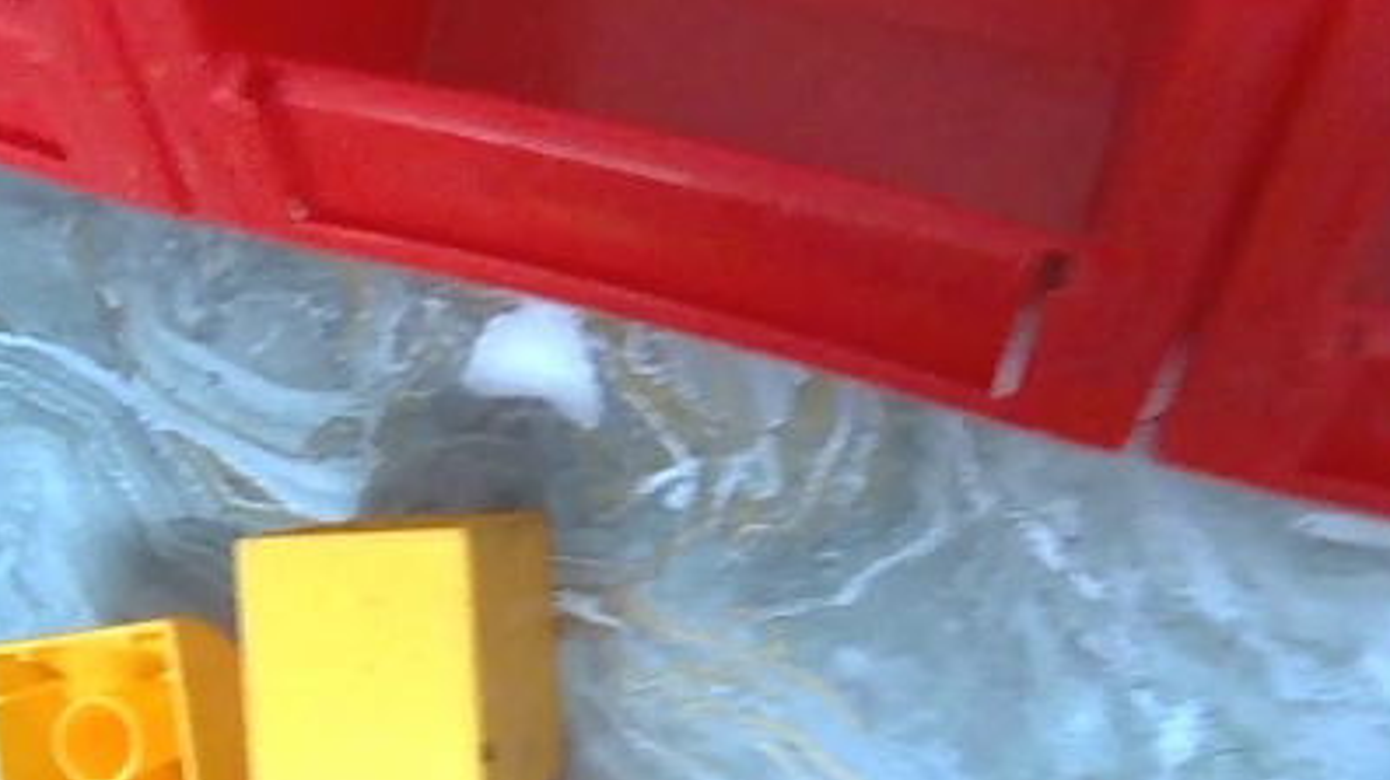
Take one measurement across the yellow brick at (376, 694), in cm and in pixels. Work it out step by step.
Real span ≈ 4.2 cm
Edge pixels: (244, 703), (555, 682)
Apparent span = √((555 - 244)² + (703 - 682)²) = 312 px
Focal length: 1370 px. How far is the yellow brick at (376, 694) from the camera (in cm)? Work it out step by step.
Distance = focal length · real span / apparent span = 1370 · 4.2 / 312 = 18.4 cm
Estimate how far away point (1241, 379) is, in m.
0.141
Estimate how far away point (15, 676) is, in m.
0.193
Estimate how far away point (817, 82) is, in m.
0.190
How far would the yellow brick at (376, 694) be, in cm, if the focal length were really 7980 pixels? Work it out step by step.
Distance = focal length · real span / apparent span = 7980 · 4.2 / 312 = 107.4 cm
